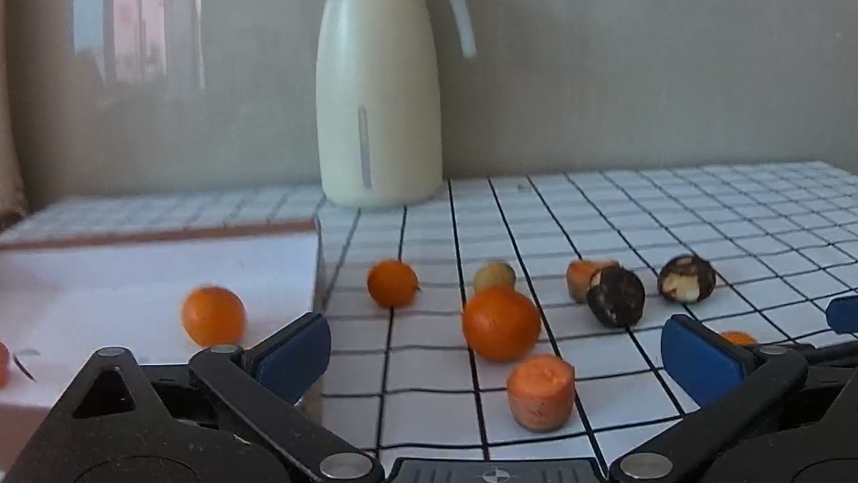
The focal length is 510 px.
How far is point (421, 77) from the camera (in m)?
0.503
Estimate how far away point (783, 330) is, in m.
0.278
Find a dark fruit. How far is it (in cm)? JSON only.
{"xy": [617, 295], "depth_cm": 29.1}
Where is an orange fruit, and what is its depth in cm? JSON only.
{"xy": [502, 323], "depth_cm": 25.6}
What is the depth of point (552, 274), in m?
0.373
